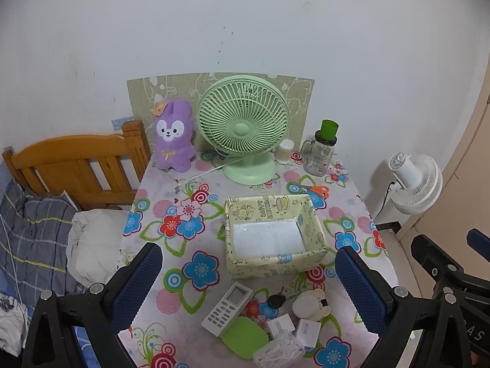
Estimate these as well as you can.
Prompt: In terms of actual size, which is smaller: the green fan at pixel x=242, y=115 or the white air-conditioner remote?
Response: white air-conditioner remote

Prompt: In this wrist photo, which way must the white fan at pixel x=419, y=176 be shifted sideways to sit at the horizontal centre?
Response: left

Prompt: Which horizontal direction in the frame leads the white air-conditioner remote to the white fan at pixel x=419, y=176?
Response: right

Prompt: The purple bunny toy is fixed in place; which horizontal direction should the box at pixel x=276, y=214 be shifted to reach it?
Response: left

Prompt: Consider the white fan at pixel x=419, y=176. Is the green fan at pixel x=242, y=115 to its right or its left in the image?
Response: left

